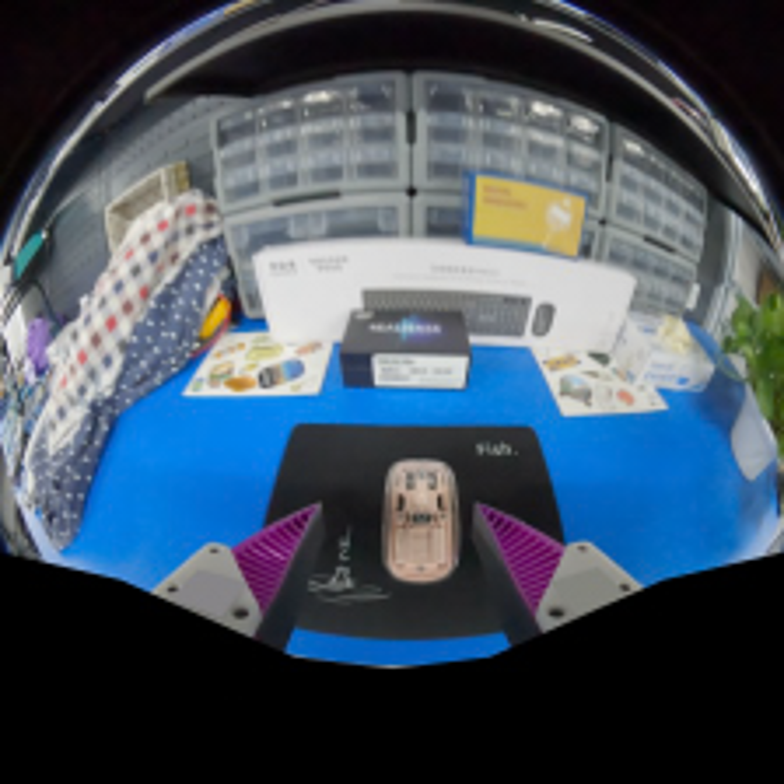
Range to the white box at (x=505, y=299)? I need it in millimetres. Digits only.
371

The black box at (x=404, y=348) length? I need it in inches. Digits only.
5.5

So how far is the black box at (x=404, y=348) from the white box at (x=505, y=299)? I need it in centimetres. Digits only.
15.8

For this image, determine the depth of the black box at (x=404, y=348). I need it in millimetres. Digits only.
335

